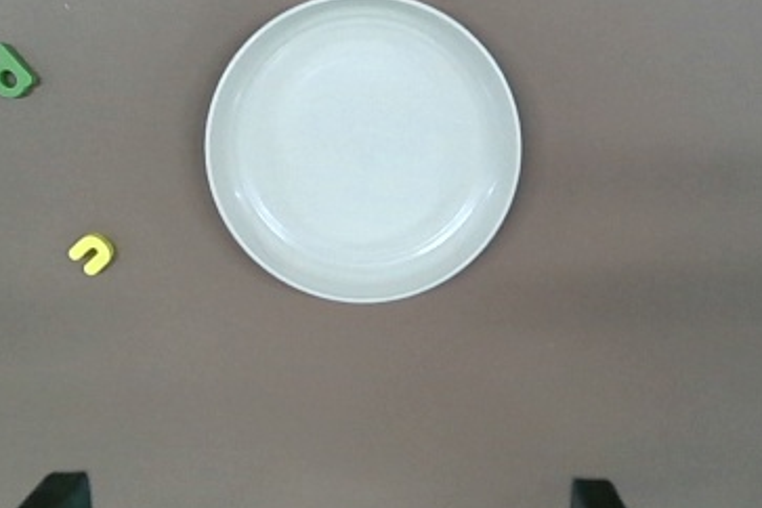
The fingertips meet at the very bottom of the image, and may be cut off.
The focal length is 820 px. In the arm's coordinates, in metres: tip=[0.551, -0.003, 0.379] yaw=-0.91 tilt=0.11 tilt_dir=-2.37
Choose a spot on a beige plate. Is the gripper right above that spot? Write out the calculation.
Beige plate: at (366, 145)
Where the gripper would land: (361, 163)
Gap right in the picture: about 0.004 m
Gap up in the picture: about 0.011 m
Picture right, in the arm's axes = (cos(yaw), sin(yaw)) = (cos(-0.91), sin(-0.91)) = (0.614, -0.790)
Picture up, in the arm's axes = (-sin(yaw), cos(yaw)) = (0.790, 0.614)
Move = gap right * picture right + gap up * picture up = 0.004 * (0.614, -0.790) + 0.011 * (0.790, 0.614) = (0.011, 0.004) m
Goal = tip + move = (0.551, -0.003) + (0.011, 0.004) = (0.562, 0.001) m
Distance to move = sqrt(0.011^2 + 0.004^2) = 0.012 m
Lined up (within 0.02 m)? 0.012 < 0.02, so yes
